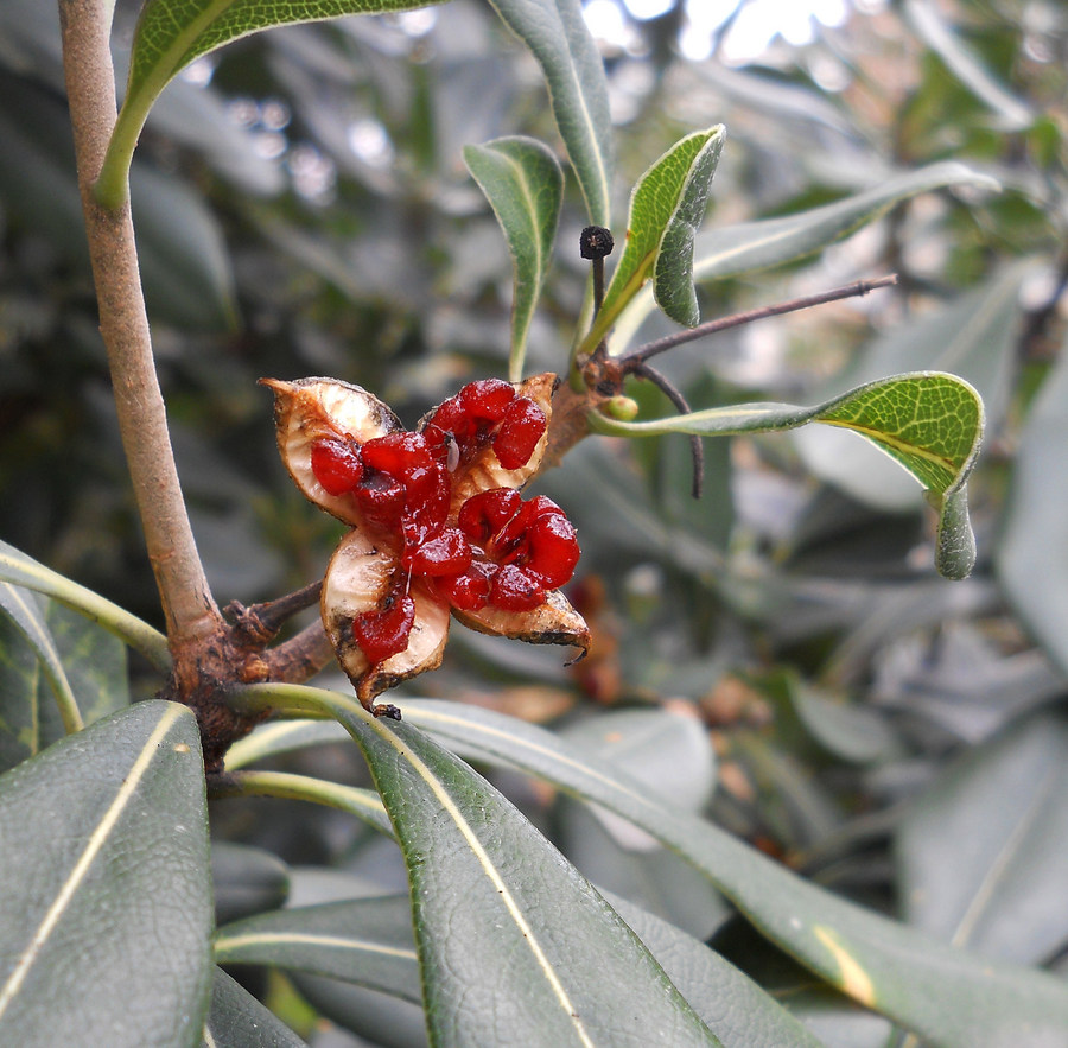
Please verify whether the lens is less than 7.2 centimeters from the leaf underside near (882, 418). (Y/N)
N

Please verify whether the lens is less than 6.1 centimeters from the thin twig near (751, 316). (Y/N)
N

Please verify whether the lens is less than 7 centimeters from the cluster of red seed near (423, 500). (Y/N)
N

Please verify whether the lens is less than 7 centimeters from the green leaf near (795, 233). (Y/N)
N

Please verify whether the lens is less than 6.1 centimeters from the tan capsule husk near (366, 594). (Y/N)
N

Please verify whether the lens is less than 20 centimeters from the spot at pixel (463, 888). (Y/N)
Y

